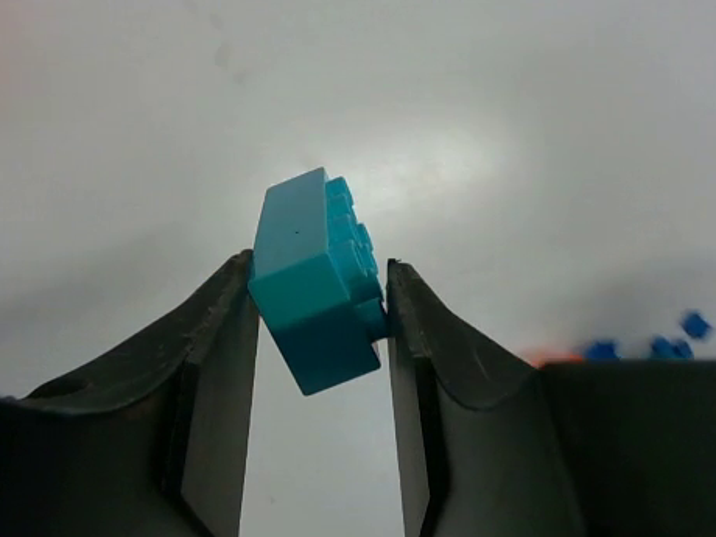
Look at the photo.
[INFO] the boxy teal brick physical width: 31 mm
